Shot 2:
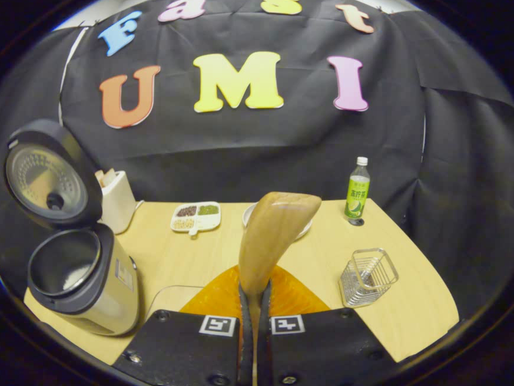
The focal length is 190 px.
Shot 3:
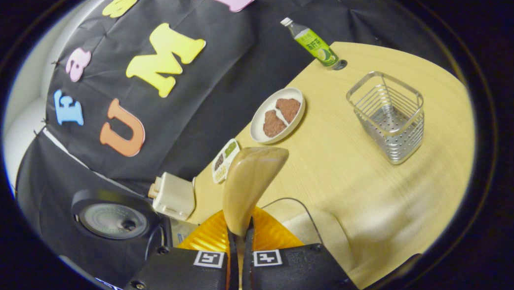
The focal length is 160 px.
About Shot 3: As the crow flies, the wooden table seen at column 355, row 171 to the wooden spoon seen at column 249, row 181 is 9.1 inches.
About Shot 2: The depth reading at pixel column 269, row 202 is 3.5 inches.
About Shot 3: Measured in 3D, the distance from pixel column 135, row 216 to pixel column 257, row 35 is 31.7 inches.
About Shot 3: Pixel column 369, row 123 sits 7.7 inches from the camera.
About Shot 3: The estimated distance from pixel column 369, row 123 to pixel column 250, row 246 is 9.3 inches.
